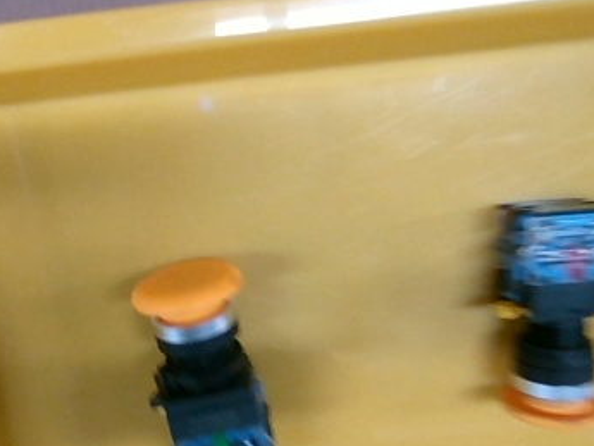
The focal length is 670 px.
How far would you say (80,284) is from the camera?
240 mm

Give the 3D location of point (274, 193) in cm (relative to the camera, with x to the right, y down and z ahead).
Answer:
(-0.8, -1.0, 24.0)

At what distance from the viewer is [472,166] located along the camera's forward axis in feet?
0.81

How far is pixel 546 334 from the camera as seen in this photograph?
23.7 centimetres

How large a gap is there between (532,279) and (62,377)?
0.570 feet

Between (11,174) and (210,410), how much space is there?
10.8 cm

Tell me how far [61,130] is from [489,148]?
15.2 cm

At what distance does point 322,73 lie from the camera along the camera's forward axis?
0.23m

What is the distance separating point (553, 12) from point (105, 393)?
20.6 centimetres

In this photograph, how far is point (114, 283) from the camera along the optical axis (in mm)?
242

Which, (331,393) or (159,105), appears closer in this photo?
(159,105)

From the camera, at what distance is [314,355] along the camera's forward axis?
0.26 m

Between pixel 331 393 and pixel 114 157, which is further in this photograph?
pixel 331 393

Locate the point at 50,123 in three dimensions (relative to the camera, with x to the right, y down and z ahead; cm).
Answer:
(-8.6, -3.5, 22.7)

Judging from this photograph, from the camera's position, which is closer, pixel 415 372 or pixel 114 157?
pixel 114 157

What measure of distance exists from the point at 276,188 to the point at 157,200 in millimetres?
43

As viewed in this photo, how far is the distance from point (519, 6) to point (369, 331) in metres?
0.12

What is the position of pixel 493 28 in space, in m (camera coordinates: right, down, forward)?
(0.063, -0.063, 0.222)

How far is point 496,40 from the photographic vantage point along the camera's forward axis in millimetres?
230

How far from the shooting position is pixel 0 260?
235 millimetres

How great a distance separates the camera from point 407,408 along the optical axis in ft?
0.86
